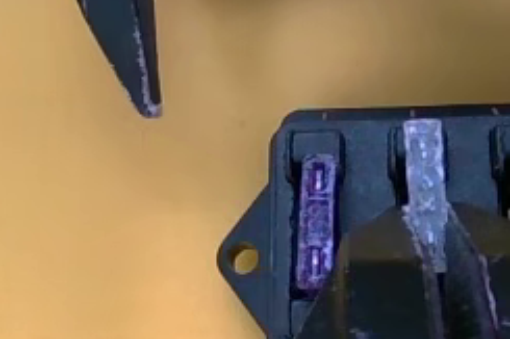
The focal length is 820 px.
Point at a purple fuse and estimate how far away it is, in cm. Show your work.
Location: (317, 217)
Endpoints: (313, 294), (318, 155)
Span in pixels = sqrt((318 - 313)**2 + (294 - 155)**2) = 139 px
True span ~ 2.0 cm
Distance from the camera = focal length * true span / span in pixels = 820 * 2.0 / 139 = 11.8 cm
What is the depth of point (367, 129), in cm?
11.9
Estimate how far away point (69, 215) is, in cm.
14.6
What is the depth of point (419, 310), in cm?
7.2
